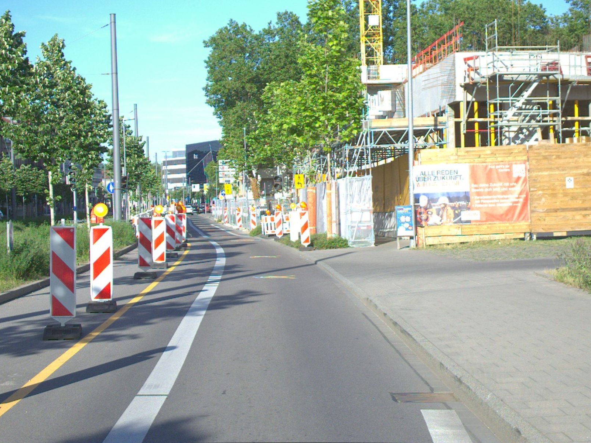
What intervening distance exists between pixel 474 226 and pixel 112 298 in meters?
19.6

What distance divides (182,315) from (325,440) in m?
9.27

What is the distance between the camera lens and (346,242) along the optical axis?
40974mm

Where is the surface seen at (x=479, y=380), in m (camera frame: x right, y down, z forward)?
(1.50, 1.29, 10.32)

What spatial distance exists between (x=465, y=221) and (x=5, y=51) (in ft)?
51.9

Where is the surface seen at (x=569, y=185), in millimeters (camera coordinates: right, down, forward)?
(7812, -1011, 36128)

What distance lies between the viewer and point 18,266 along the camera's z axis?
22982 mm

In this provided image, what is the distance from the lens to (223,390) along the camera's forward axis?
10.7 meters

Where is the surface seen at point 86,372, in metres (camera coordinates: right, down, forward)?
(-1.95, 1.41, 11.83)

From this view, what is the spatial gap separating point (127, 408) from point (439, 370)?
3334 mm

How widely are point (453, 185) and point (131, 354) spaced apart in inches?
943

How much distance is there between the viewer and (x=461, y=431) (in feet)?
28.9

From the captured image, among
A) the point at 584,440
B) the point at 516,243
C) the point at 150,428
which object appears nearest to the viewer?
the point at 584,440

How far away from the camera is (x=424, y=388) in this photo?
10851 millimetres

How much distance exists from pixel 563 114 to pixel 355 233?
15.7m

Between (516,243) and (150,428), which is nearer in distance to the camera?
(150,428)

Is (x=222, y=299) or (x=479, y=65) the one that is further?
(x=479, y=65)

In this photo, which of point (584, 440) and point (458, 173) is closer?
point (584, 440)

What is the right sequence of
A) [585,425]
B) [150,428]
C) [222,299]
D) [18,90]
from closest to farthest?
1. [585,425]
2. [150,428]
3. [222,299]
4. [18,90]

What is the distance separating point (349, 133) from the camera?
4948 centimetres

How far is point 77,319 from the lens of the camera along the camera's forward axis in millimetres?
14532

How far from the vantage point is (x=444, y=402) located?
1023cm

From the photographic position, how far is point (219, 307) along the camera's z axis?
62.4 feet
